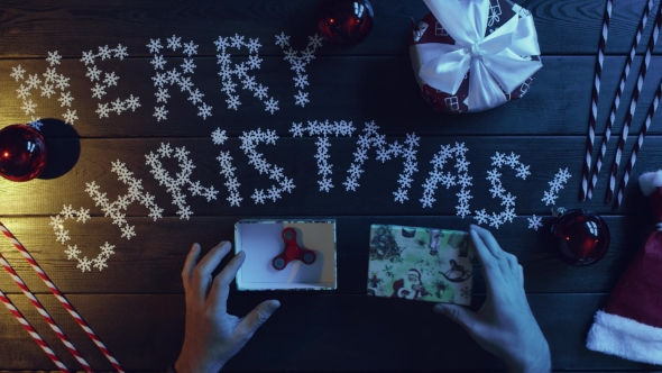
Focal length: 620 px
* **the red glass ornament at 580,237 real width:** 80 mm.
* **the patterned gift box at 421,264 longest visible dimension:** 145 mm.
* **the patterned gift box at 421,264 observed depth:** 884 mm.
* **longest extent of the open white gift box at 275,245:** 148 mm.
* **the open white gift box at 275,245 camera distance:** 916 mm.
